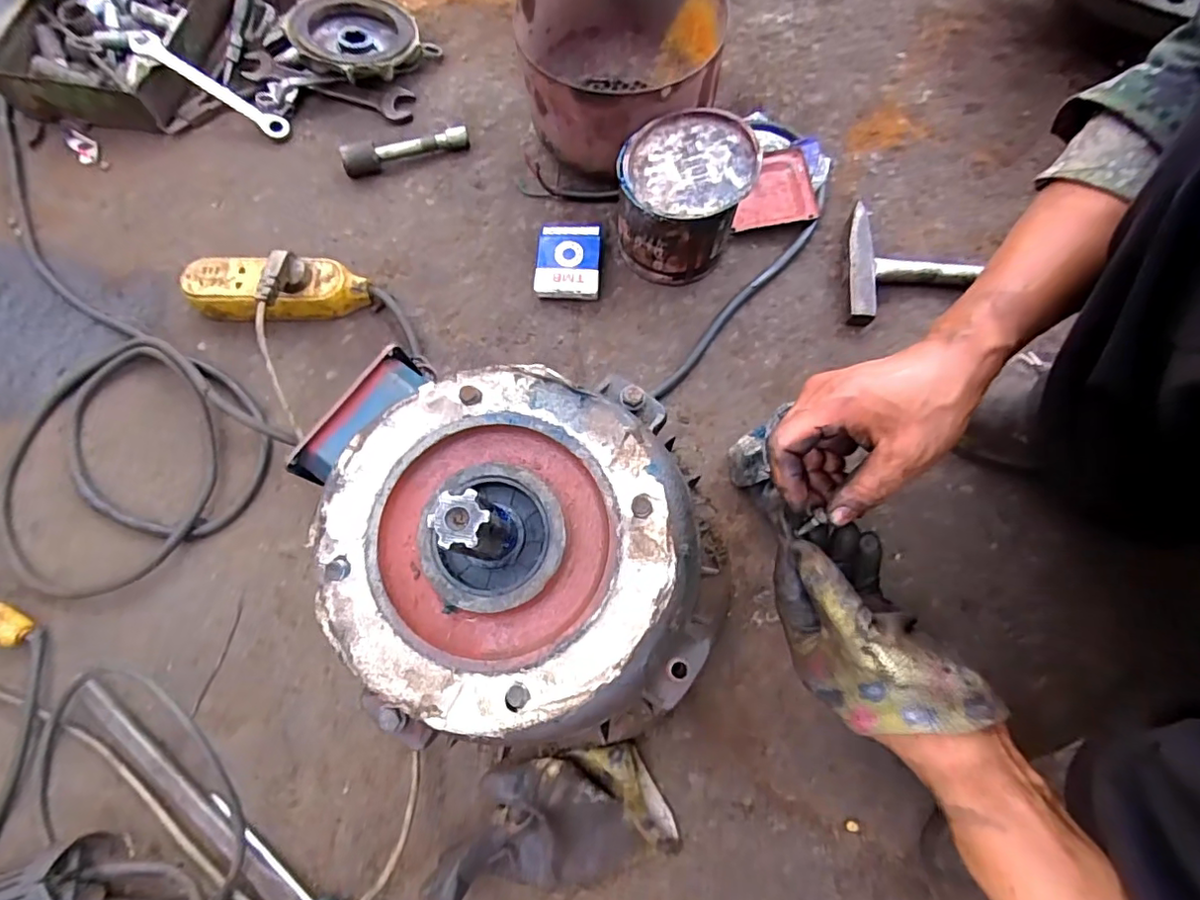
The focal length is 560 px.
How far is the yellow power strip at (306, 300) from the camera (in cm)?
58.8
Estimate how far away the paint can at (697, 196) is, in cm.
56.3
